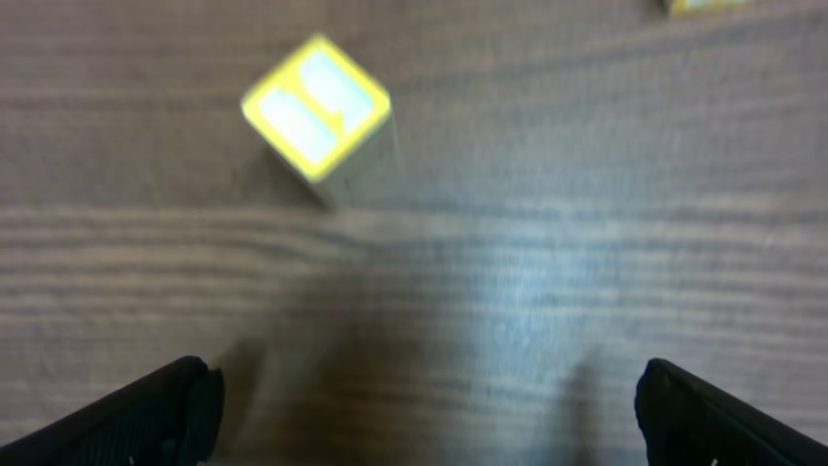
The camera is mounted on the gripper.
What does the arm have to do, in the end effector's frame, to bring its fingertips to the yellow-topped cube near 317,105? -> left: 1.0 inches, up: 2.1 inches, forward: 1.6 inches
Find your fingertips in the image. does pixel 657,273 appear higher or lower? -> higher
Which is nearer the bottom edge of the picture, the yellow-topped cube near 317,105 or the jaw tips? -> the jaw tips
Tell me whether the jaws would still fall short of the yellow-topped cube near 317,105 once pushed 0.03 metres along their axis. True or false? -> true
